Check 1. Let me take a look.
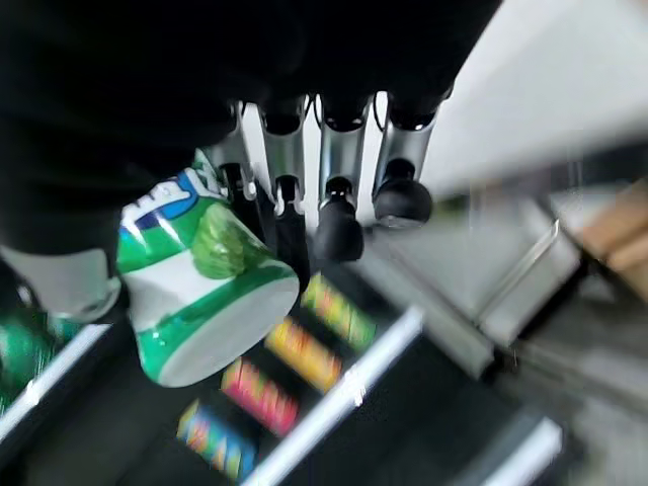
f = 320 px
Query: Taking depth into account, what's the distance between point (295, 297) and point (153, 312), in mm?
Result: 49
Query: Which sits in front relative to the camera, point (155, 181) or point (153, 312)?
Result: point (155, 181)
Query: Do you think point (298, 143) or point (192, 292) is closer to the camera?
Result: point (192, 292)
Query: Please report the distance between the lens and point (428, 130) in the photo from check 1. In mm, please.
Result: 107
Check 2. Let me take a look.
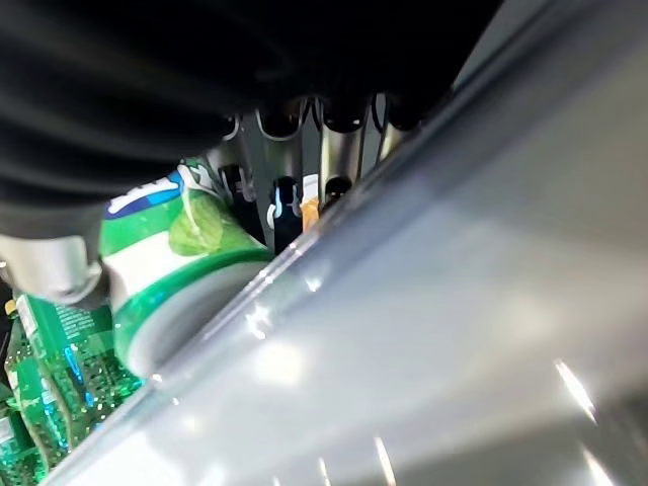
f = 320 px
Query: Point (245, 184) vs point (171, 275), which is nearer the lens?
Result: point (171, 275)
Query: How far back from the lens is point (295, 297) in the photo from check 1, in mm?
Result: 123
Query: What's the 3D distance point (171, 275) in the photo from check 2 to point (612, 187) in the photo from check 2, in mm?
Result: 129
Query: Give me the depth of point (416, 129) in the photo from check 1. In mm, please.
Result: 105
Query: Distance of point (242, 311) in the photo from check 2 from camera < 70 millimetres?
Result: No
